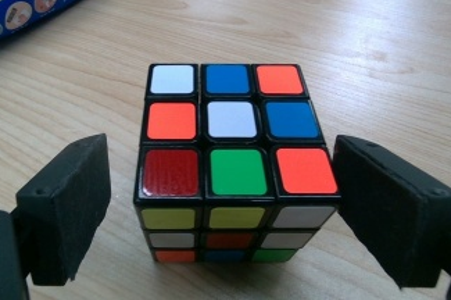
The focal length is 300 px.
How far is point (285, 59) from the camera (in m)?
0.20
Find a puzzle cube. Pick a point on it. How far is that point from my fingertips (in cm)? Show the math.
Where the fingertips would meet: pixel (218, 150), depth ≈ 11.2 cm
Puzzle cube: pixel (231, 154), depth ≈ 7.5 cm
Ahead = object depth - fingertip depth = 7.5 - 11.2 = -3.7 cm
Right of the fingertips ≈ 0.0 cm
Down from the fingertips ≈ -0.1 cm
Total distance = √(ahead² + right² + down²) = √((-3.7)² + 0.0² + (-0.1)²) = 3.7 cm
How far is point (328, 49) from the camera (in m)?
0.21
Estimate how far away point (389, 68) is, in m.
0.20
